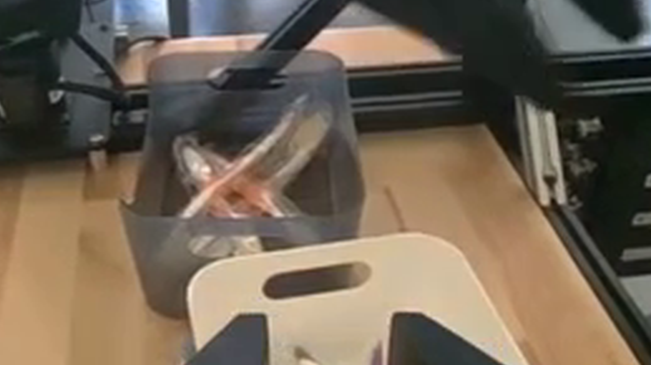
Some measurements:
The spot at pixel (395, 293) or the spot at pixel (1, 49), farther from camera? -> spot at pixel (1, 49)
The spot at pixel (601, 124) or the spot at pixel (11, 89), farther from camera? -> spot at pixel (601, 124)
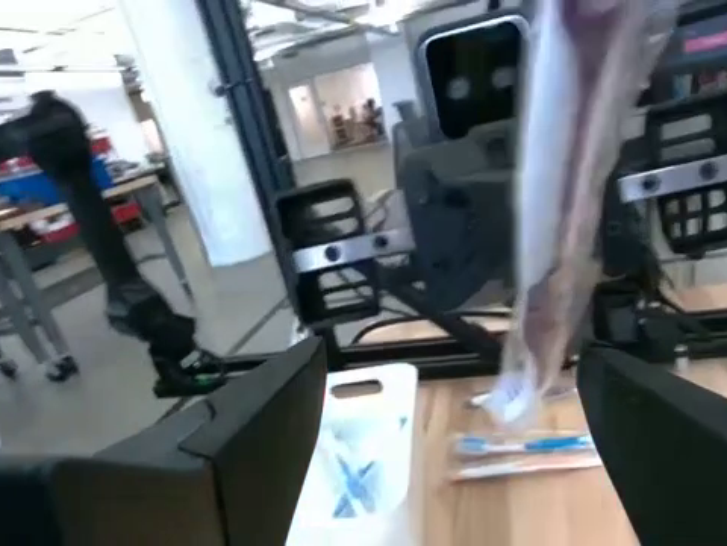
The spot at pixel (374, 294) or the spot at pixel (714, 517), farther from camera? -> spot at pixel (374, 294)
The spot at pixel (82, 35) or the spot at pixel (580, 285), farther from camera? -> spot at pixel (82, 35)
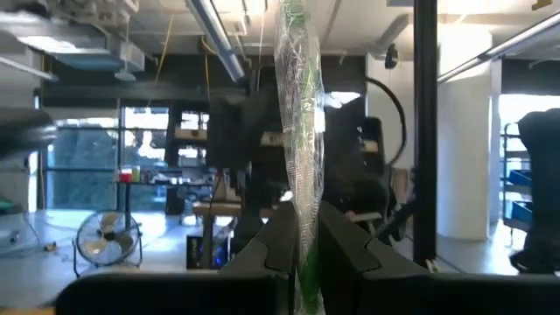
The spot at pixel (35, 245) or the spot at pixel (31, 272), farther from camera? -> spot at pixel (35, 245)
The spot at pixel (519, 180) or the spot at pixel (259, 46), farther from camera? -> spot at pixel (259, 46)
